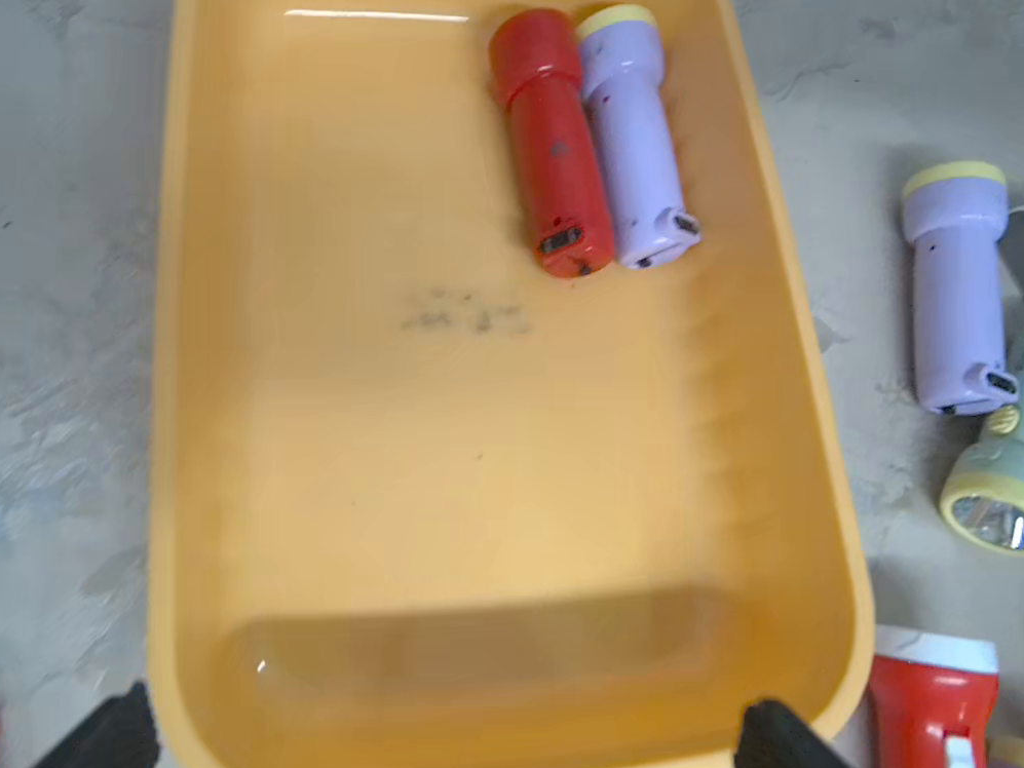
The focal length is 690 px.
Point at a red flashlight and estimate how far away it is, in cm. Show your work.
Pixel: (533, 46)
Endpoints: (525, 11), (578, 276)
Size in the image = √((578 - 525)² + (276 - 11)²) = 270 px
Physical size ≈ 12.8 cm
Distance from the camera = focal length × physical size / size in the image = 690 × 12.8 / 270 = 32.7 cm
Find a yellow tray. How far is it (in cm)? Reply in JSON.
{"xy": [506, 538], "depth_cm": 30.1}
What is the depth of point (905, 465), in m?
0.348
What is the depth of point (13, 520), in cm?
27.4
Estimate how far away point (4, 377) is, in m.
0.289
